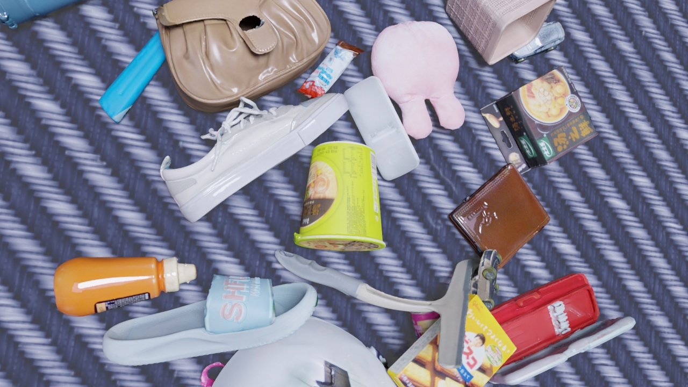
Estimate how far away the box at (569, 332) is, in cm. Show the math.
Edges: (490, 382), (629, 317)
Physical size ≈ 20.3 cm
Apparent size = sqrt((629 - 490)^2 + (382 - 317)^2) = 153 px
Focal length ≈ 490 px
Distance from the camera = focal length * physical size / apparent size = 490 * 20.3 / 153 = 65.0 cm
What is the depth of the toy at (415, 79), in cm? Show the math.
Edges: (415, 21), (415, 139)
Physical size ≈ 16.0 cm
Apparent size = 139 - 21 = 118 px
Distance from the camera = focal length * physical size / apparent size = 490 * 16.0 / 118 = 66.4 cm
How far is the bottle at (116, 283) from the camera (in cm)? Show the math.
Edges: (53, 277), (196, 277)
Physical size ≈ 16.6 cm
Apparent size = 196 - 53 = 143 px
Distance from the camera = focal length * physical size / apparent size = 490 * 16.6 / 143 = 56.9 cm
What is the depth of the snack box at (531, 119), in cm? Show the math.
Edges: (497, 145), (581, 100)
Physical size ≈ 13.6 cm
Apparent size = sqrt((581 - 497)^2 + (145 - 100)^2) = 95 px
Distance from the camera = focal length * physical size / apparent size = 490 * 13.6 / 95 = 70.1 cm
